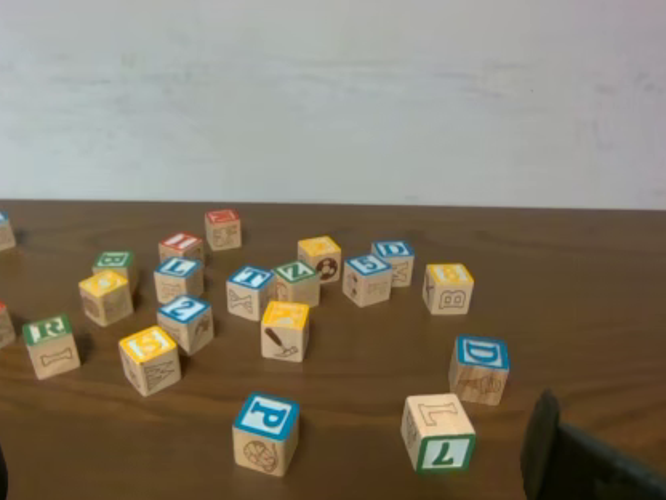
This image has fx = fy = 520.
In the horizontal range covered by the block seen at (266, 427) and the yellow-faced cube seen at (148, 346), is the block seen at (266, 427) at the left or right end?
right

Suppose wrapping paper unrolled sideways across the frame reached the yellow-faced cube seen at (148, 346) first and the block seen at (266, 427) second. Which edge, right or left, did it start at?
left

